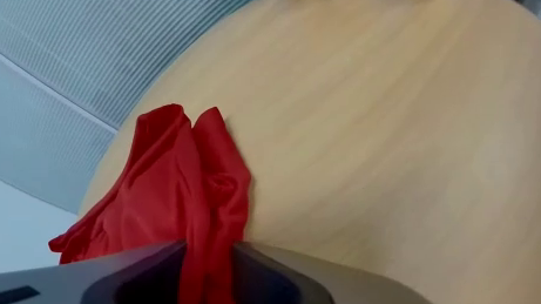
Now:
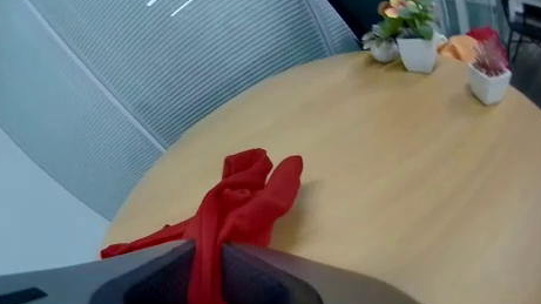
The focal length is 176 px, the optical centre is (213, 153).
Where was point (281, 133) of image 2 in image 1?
[199, 81]
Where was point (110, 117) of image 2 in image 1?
[61, 116]
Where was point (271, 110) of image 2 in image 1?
[196, 63]
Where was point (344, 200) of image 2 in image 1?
[246, 128]
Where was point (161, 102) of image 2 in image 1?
[105, 87]
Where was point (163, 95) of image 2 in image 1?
[106, 80]
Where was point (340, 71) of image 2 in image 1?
[267, 4]
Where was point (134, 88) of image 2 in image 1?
[75, 80]
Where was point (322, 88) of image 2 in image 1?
[242, 26]
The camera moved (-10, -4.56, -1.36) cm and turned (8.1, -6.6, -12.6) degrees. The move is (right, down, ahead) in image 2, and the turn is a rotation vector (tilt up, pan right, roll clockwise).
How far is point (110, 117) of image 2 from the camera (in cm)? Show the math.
In image 1: (61, 116)
Lens distortion: too large to triangulate
Depth ~ 95.5 cm
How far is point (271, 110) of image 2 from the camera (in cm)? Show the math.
In image 1: (196, 63)
Lens distortion: too large to triangulate
Depth ~ 42.6 cm
